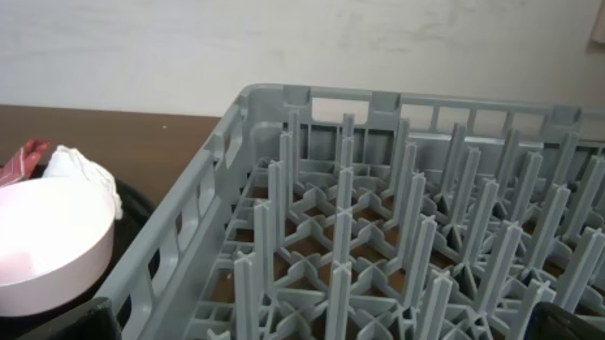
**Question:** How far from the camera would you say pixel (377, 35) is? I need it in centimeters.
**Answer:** ~57.1 centimeters

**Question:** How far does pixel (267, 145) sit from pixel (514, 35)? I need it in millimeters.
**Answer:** ~372 millimeters

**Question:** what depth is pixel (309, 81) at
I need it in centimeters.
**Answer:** ~60.6 centimeters

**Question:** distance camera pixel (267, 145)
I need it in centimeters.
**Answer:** ~47.2 centimeters

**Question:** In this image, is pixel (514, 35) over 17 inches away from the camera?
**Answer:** yes

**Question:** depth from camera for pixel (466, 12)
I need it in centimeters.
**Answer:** ~54.9 centimeters

